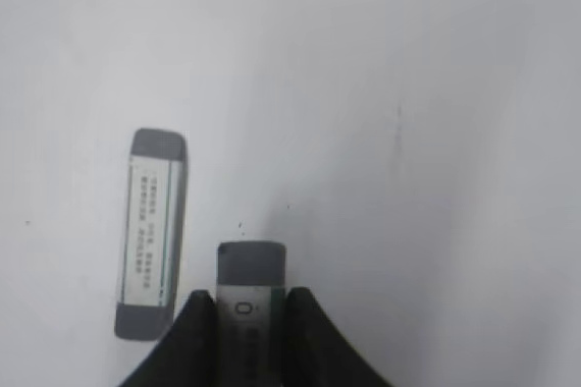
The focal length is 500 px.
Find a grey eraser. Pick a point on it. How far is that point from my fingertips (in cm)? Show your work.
Where the fingertips would meet: pixel (252, 330), depth ≈ 12.1 cm
Grey eraser: pixel (250, 351), depth ≈ 10.3 cm
Forward = object depth - fingertip depth = 10.3 - 12.1 = -1.8 cm
Right of the fingertips ≈ 0.0 cm
Down from the fingertips ≈ 0.1 cm
Straight-line distance = √(forward² + right² + down²) = √((-1.8)² + 0.0² + 0.1²) = 1.8 cm
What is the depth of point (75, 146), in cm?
14.5
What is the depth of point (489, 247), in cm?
15.8
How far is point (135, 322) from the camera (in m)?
0.15
